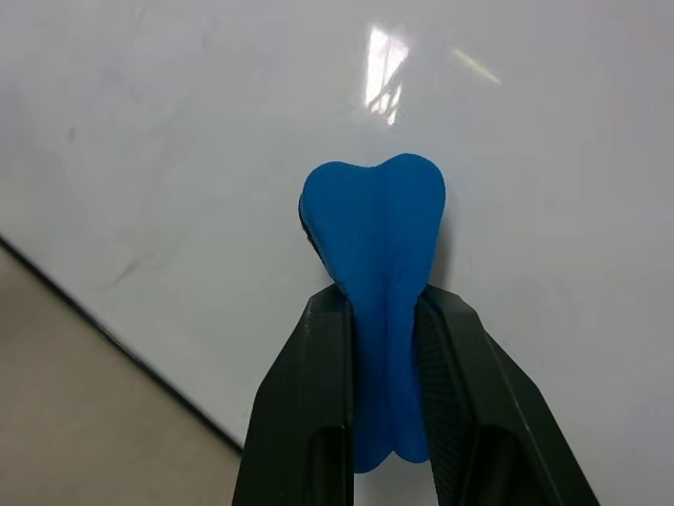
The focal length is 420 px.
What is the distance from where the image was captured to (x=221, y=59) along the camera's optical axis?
136 millimetres

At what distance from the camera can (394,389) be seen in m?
0.086

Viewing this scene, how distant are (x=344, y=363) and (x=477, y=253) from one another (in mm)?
62

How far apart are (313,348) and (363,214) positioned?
0.037 meters

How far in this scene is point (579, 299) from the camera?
10.6 cm

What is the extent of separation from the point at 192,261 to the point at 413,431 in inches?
3.43

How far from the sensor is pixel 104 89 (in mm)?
148

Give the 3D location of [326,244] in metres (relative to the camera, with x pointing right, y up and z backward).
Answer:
(-0.001, 0.002, -0.092)

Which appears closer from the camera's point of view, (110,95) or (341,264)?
(341,264)

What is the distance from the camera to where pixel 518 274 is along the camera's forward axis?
10.9 cm

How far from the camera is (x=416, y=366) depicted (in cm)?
8.6

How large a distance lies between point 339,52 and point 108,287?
110 mm

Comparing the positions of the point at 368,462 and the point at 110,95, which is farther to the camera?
the point at 110,95

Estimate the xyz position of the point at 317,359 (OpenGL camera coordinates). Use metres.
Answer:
(-0.002, -0.018, -0.068)

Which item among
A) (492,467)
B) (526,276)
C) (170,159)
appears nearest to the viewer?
(492,467)

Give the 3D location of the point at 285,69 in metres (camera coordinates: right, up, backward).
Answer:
(-0.014, 0.058, -0.131)

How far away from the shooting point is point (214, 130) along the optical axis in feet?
0.449

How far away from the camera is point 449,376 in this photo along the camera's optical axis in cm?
6.8

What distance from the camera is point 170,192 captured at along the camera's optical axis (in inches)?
5.50

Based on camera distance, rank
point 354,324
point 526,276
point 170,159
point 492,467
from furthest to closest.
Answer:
point 170,159
point 526,276
point 354,324
point 492,467

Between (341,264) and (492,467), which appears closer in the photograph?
(492,467)
